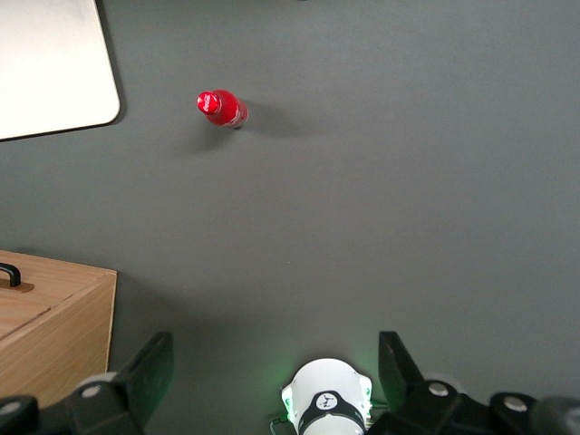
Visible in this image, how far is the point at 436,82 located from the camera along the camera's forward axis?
23.48 inches

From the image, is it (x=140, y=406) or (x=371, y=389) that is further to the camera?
(x=371, y=389)

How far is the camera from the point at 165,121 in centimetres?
63.0

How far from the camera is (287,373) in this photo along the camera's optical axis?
29.00 inches

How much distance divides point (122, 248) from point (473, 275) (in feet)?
2.253

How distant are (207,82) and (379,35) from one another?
1.007 feet

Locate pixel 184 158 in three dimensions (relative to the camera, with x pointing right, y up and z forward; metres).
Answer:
(-0.203, 0.111, 0.645)

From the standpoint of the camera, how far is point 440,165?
2.065 feet

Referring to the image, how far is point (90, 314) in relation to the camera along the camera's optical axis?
0.611 metres

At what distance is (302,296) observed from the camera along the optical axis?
70.0cm

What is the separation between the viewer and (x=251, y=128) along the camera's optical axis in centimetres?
63.0

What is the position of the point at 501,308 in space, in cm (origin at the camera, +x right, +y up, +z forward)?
(41.7, -18.2, 69.6)

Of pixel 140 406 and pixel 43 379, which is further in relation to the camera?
pixel 43 379

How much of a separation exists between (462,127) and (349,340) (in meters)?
0.463

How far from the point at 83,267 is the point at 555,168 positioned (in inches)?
35.80

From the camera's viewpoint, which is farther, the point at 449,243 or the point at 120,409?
the point at 449,243

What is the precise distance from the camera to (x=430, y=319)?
69.7 centimetres
